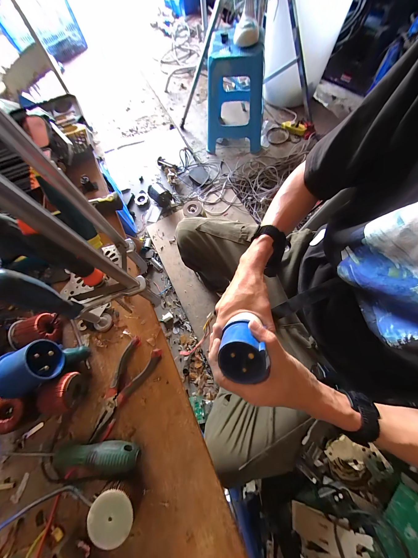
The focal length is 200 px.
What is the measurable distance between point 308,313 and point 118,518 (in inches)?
16.72

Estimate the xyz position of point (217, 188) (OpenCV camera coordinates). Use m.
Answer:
(0.054, -0.595, 1.292)

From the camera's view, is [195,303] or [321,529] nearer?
[321,529]

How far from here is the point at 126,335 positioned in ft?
1.096

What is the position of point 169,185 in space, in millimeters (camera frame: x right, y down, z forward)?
(-271, -638, 1333)

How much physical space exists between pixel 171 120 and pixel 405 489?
7.455ft

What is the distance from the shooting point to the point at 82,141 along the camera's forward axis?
469 mm

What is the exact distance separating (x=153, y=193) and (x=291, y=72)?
3.998 ft

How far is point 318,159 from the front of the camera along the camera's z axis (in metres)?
0.318

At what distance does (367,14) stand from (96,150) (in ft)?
6.762

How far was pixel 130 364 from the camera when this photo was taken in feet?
1.053

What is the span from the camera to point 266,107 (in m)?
1.393

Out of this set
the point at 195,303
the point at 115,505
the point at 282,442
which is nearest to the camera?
the point at 115,505

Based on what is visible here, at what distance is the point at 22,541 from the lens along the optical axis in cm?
25.6

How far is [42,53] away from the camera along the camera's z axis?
4.276 feet

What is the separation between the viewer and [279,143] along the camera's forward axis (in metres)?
1.375

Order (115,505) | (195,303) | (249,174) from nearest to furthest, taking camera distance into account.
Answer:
(115,505) → (195,303) → (249,174)

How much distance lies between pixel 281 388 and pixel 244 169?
137.7 cm

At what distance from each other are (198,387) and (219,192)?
1.145 meters

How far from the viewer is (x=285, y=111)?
1495 millimetres

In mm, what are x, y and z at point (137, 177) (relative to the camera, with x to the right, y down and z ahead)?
(-544, -763, 1484)

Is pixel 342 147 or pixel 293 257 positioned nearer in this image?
pixel 342 147
